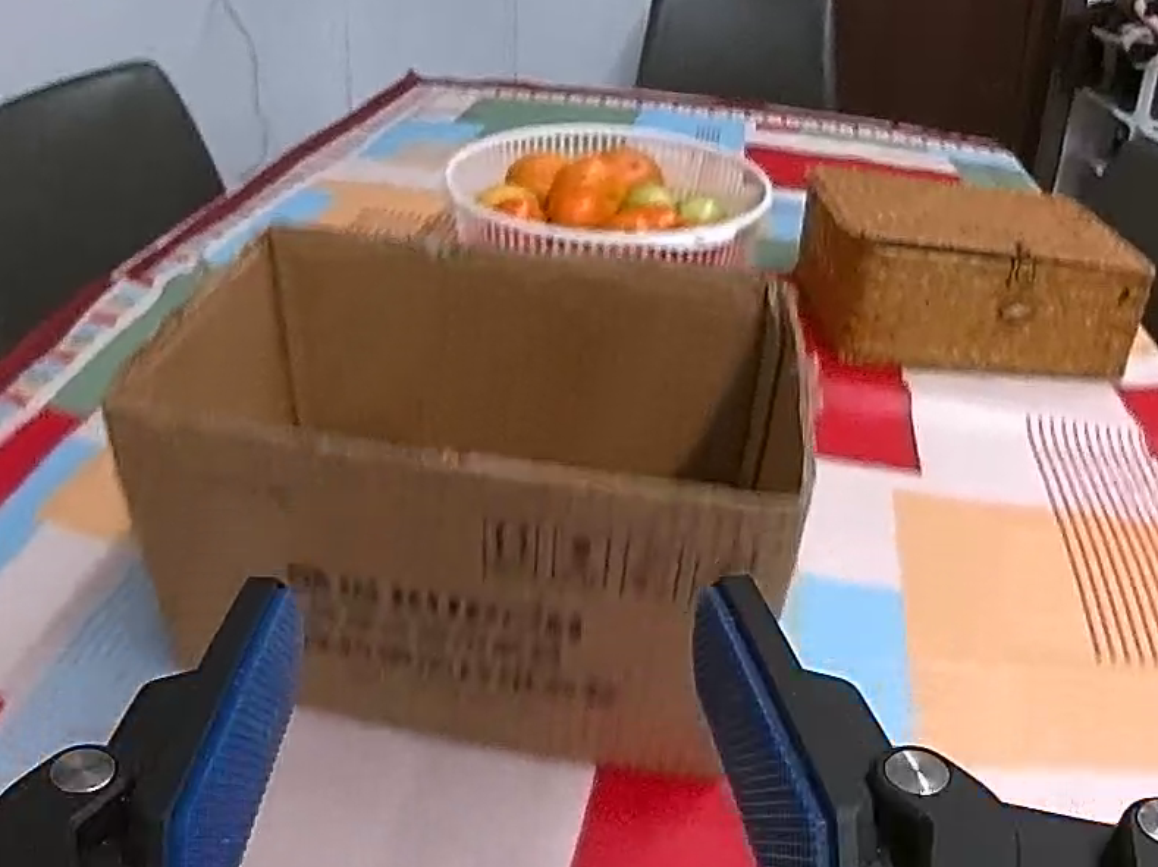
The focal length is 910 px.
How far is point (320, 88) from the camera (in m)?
2.05
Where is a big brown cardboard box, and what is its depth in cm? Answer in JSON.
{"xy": [496, 471], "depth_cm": 25.5}
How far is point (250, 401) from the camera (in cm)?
40.0
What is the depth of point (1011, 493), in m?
0.47
